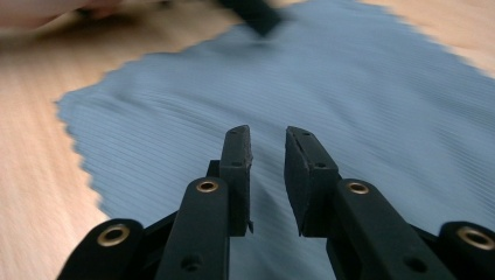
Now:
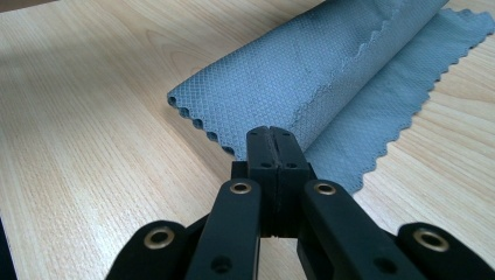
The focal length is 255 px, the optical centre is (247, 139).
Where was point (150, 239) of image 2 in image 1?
on the gripper
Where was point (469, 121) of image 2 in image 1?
out of view
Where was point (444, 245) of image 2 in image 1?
on the gripper
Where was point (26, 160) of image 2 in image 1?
out of view
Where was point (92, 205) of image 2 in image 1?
out of view
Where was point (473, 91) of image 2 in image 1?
out of view
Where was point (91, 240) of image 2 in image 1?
out of view
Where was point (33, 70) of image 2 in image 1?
out of view
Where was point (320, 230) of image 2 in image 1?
on the gripper
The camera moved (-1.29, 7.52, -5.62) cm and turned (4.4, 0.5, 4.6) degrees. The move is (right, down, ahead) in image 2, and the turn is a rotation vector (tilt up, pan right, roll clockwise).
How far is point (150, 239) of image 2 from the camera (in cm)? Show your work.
In image 1: it moves with the camera, so can't triangulate
Estimated depth ≈ 5.6 cm
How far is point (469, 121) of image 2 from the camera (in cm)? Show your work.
In image 1: out of view, so can't triangulate
Estimated depth ≈ 15.2 cm
